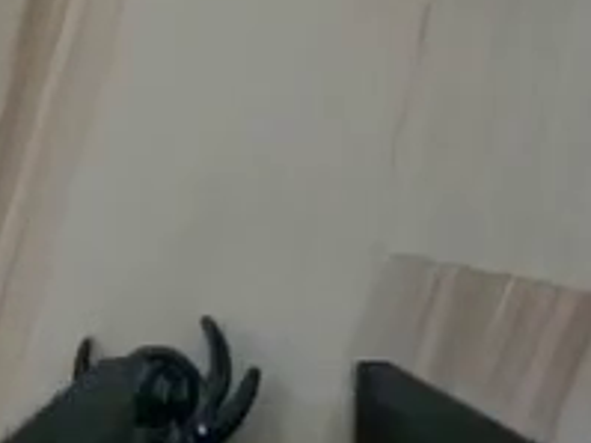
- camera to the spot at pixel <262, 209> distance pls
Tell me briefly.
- 13.8cm.
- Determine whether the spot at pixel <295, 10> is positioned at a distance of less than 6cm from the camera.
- No
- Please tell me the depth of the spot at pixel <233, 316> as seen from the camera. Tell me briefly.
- Roughly 13.3cm from the viewpoint.
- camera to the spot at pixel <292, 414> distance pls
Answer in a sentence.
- The camera is 12.9cm from the spot at pixel <292, 414>.
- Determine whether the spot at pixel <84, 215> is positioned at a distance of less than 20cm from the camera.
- Yes
